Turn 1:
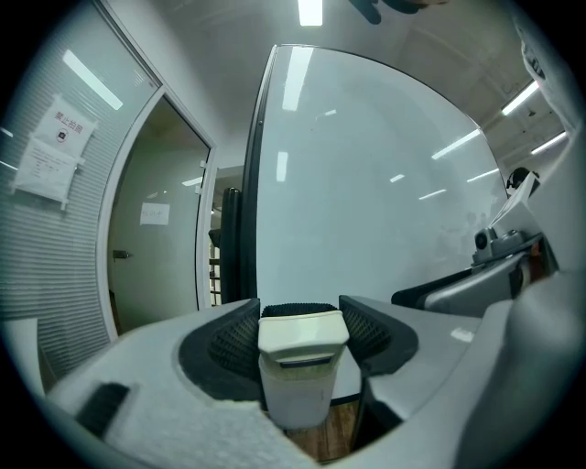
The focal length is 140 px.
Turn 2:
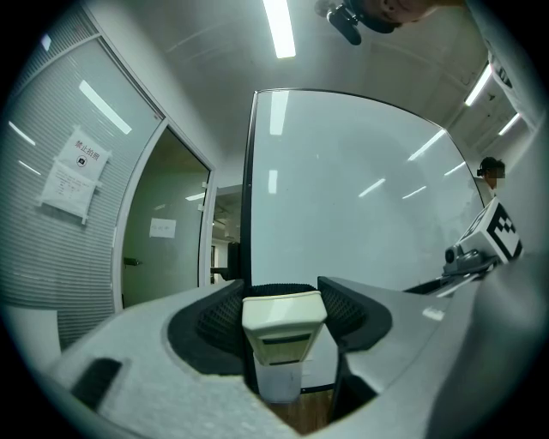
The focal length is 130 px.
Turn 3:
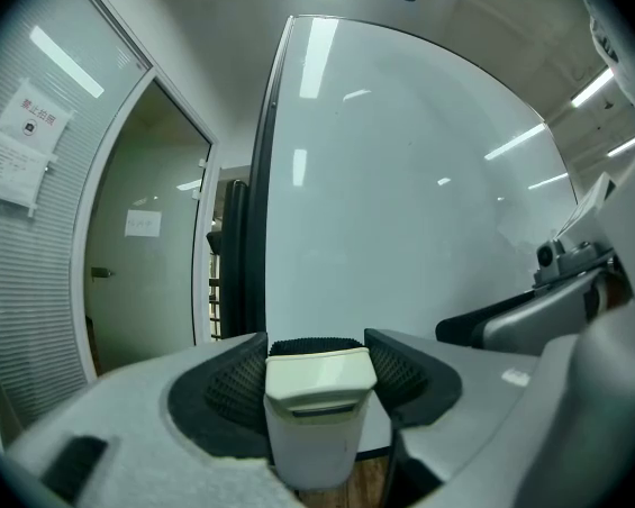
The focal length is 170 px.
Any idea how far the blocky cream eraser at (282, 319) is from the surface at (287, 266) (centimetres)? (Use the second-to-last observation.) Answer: 15.4
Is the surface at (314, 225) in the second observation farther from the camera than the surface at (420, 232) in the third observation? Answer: yes
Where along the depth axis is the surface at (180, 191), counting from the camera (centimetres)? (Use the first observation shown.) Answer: 110.1
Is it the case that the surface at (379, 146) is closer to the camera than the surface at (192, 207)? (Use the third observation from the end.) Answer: yes
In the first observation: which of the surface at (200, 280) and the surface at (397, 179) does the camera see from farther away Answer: surface at (200, 280)
